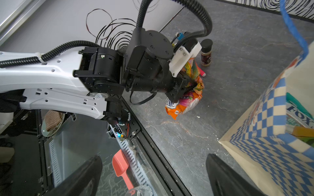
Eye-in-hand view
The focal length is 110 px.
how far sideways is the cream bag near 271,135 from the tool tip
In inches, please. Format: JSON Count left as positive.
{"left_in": -5.7}

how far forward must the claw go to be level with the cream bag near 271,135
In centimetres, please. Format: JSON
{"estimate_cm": 3.6}

